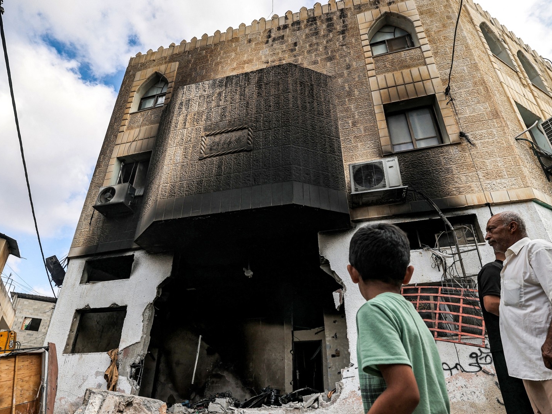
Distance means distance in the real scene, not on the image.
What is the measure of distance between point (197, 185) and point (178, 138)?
1.58 metres

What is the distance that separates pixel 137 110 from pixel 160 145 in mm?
3203

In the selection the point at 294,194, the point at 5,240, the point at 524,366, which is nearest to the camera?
the point at 524,366

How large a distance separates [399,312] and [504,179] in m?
6.34

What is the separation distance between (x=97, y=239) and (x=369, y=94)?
25.0 ft

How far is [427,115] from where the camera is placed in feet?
26.3

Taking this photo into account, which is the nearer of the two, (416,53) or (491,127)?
(491,127)

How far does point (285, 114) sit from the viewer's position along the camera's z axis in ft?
24.3

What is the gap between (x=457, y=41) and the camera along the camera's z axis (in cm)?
859

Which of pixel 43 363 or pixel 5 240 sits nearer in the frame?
pixel 43 363

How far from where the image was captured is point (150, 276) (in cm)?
764

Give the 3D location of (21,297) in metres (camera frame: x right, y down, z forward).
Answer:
(-17.08, 6.11, 24.88)

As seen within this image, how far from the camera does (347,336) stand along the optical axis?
19.3 feet

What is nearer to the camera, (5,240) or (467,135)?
(467,135)

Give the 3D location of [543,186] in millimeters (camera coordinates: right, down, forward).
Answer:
(5458, -412, 6448)

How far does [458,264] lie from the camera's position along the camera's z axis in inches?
227

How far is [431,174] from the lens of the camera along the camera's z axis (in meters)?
6.82

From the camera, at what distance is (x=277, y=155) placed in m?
6.86

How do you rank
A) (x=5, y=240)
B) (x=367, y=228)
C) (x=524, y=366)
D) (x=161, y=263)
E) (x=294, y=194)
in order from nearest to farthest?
(x=367, y=228) < (x=524, y=366) < (x=294, y=194) < (x=161, y=263) < (x=5, y=240)

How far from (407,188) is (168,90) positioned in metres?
8.12

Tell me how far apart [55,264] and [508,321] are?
12.0 metres

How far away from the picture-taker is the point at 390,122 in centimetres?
819

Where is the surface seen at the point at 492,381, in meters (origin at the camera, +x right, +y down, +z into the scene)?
(3.17, 2.56, 4.70)
